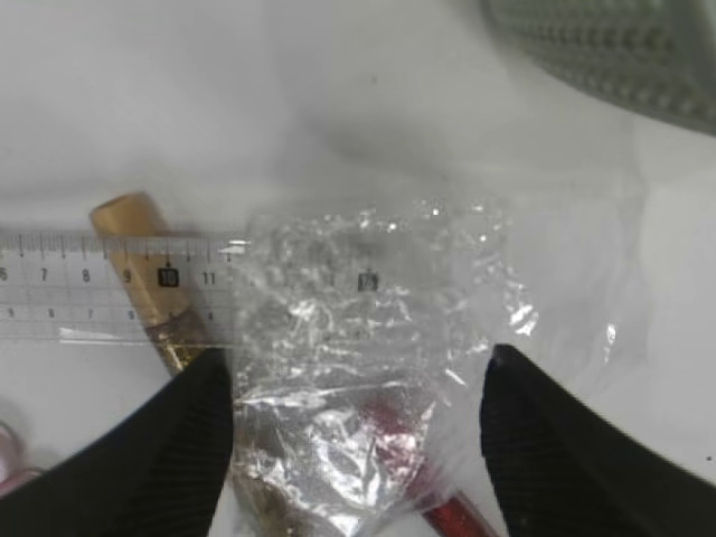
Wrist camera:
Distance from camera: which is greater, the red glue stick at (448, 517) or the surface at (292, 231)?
red glue stick at (448, 517)
